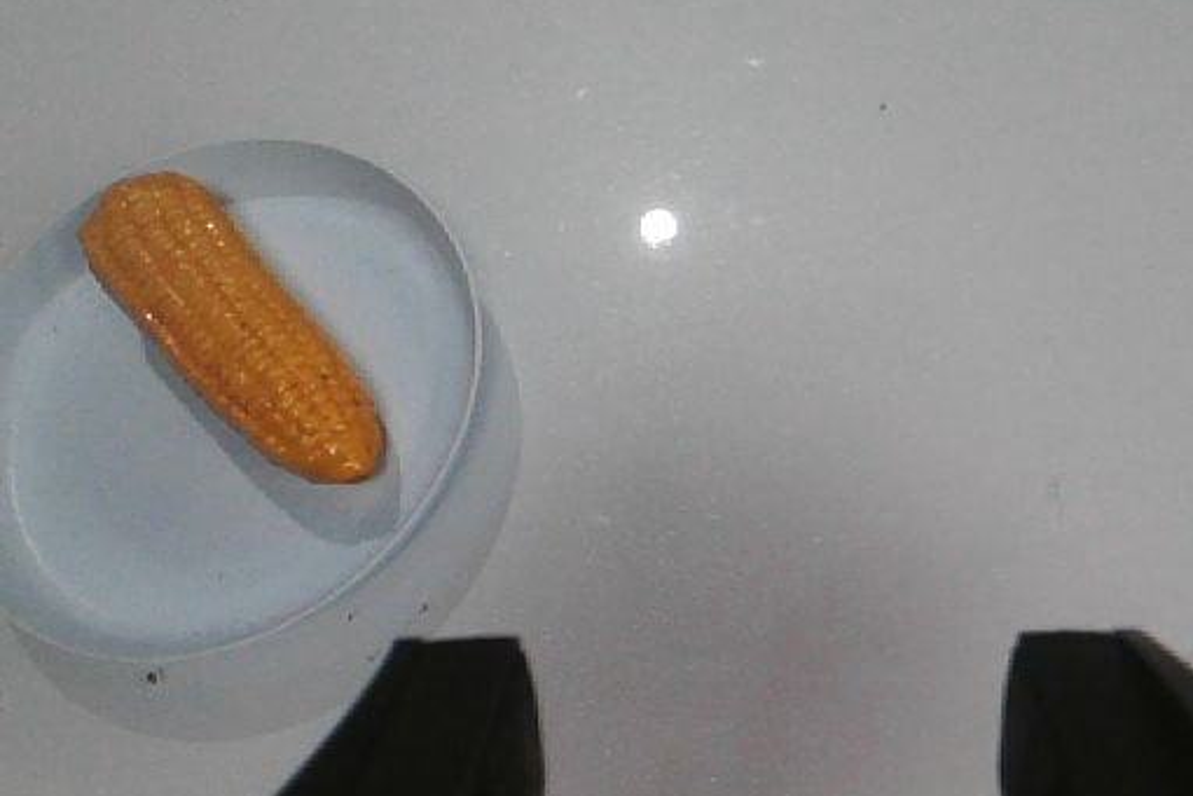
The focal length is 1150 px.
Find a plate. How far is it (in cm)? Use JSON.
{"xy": [157, 544], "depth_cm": 37.7}
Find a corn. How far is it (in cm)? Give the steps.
Position in the image: (164, 244)
Opposite edges: (114, 186), (354, 479)
Size in the image = √((354 − 114)² + (479 − 186)²) = 379 px
True size ≈ 12.9 cm
Distance from the camera = focal length × true size / size in the image = 1150 × 12.9 / 379 = 39.1 cm
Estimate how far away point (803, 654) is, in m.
0.35
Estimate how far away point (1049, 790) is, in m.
0.10
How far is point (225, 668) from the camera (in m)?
0.36
